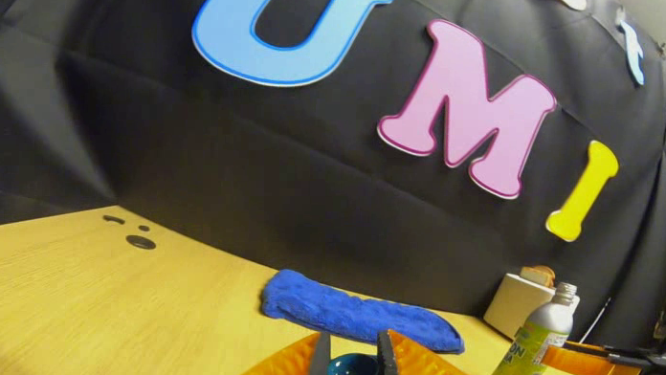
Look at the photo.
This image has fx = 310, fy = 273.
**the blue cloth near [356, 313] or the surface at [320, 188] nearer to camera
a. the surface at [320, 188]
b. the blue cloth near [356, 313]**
b. the blue cloth near [356, 313]

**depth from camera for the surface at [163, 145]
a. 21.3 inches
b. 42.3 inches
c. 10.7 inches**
a. 21.3 inches

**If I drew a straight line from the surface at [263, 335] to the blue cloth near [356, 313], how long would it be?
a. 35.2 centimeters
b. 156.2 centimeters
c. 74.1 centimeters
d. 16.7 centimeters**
d. 16.7 centimeters

